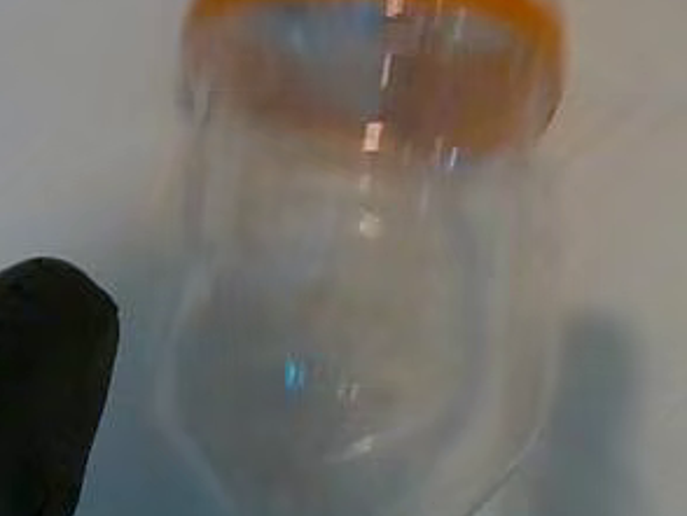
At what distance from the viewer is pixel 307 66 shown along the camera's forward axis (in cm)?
12.2

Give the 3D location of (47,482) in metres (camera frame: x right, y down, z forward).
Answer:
(-0.025, 0.019, 0.082)

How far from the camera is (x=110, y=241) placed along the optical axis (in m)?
0.15

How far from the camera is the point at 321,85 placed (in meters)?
0.12

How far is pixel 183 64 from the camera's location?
0.506 ft

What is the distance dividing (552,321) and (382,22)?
0.06m

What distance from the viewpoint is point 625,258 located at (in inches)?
6.41

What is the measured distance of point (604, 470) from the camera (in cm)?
15.5

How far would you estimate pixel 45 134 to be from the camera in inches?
5.90

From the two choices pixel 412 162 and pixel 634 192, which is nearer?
pixel 412 162

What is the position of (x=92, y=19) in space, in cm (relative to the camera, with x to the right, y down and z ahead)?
(-4.1, -3.8, 15.4)

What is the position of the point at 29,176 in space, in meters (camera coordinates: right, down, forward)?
(-0.049, -0.013, 0.149)

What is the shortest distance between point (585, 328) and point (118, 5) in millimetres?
93

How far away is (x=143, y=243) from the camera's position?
0.488ft

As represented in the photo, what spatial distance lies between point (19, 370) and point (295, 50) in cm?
5.8

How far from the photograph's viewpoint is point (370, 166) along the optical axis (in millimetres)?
129

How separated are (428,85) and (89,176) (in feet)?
0.19
